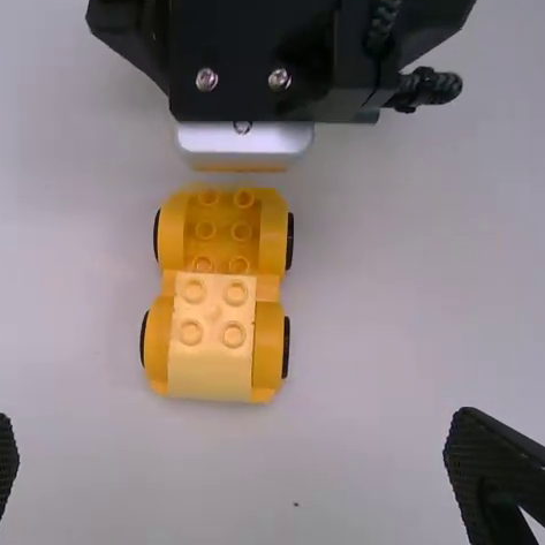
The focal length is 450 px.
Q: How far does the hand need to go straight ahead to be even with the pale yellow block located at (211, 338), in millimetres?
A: About 70 mm.
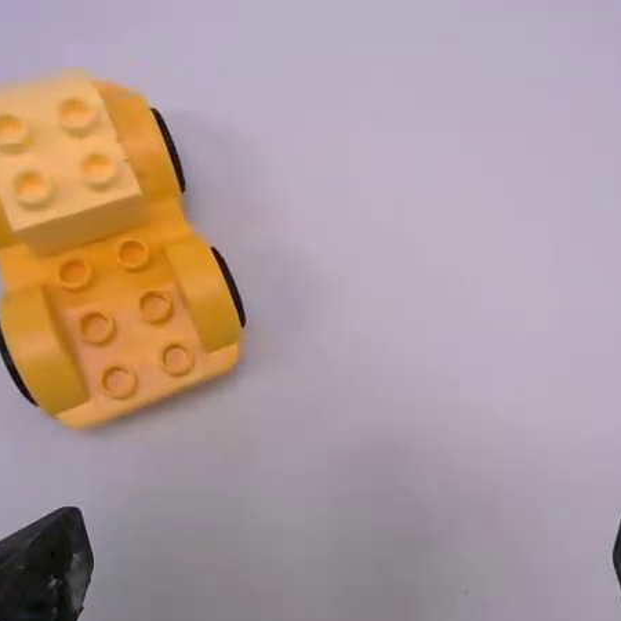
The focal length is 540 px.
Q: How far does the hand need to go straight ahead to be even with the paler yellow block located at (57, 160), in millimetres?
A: About 70 mm.
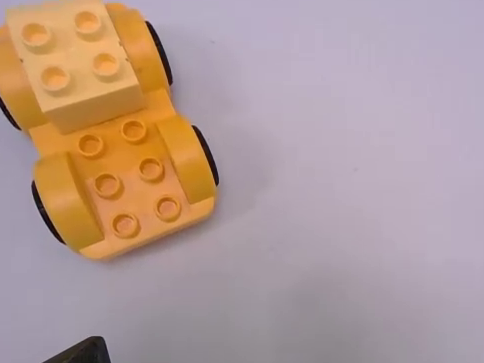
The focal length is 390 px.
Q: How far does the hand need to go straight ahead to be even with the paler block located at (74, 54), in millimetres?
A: About 69 mm.
